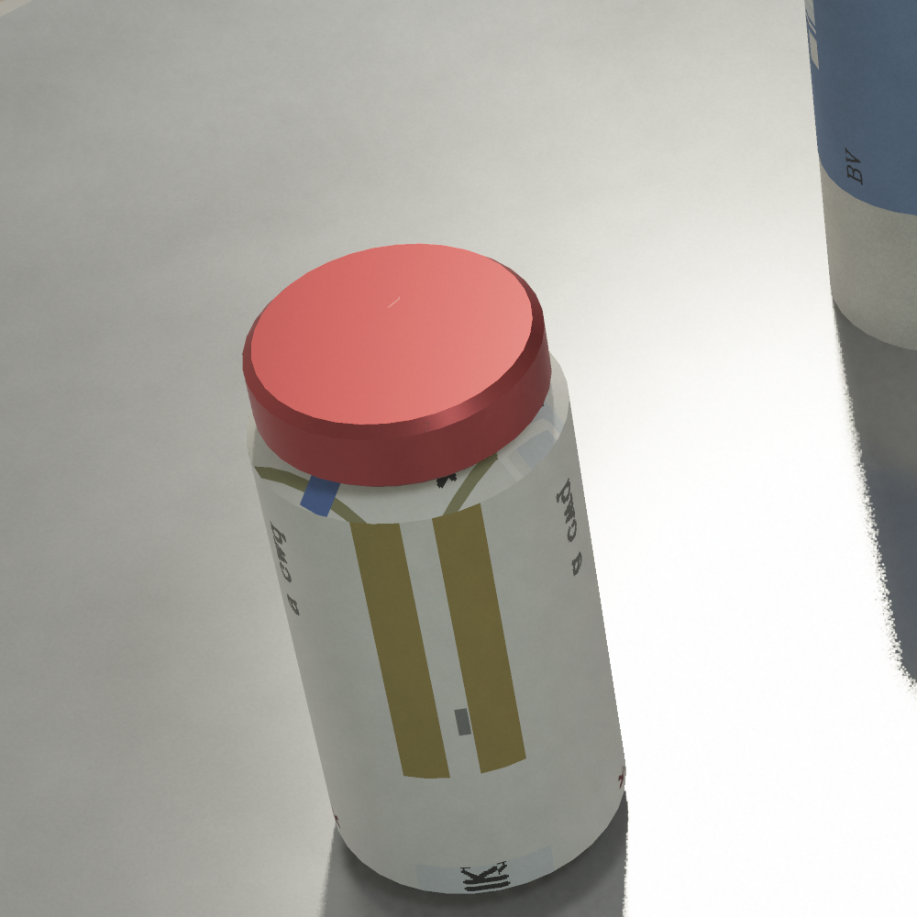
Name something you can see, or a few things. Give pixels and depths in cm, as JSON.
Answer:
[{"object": "jar", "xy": [436, 565], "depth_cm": 64.8}]

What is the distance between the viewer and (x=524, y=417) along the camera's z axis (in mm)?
644

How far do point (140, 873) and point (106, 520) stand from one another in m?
0.113

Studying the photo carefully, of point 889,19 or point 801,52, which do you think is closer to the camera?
point 889,19

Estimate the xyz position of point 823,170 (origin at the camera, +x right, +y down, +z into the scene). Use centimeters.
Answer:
(8.4, -6.6, 81.5)

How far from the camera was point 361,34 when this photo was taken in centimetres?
95.4

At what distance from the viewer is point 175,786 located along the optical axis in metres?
0.748

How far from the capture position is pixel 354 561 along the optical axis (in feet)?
2.131

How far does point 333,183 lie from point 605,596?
6.94 inches

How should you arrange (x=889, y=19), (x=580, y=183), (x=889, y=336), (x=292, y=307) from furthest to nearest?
(x=580, y=183) → (x=889, y=336) → (x=889, y=19) → (x=292, y=307)

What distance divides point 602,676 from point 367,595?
0.212 feet

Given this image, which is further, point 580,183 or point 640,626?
point 580,183

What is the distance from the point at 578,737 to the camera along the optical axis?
0.692 meters

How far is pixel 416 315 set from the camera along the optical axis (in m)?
0.653

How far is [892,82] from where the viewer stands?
0.773 meters

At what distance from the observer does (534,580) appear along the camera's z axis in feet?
2.168

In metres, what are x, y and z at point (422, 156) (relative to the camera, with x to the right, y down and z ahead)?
(-0.009, -0.078, 0.908)

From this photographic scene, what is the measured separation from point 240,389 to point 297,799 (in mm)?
139
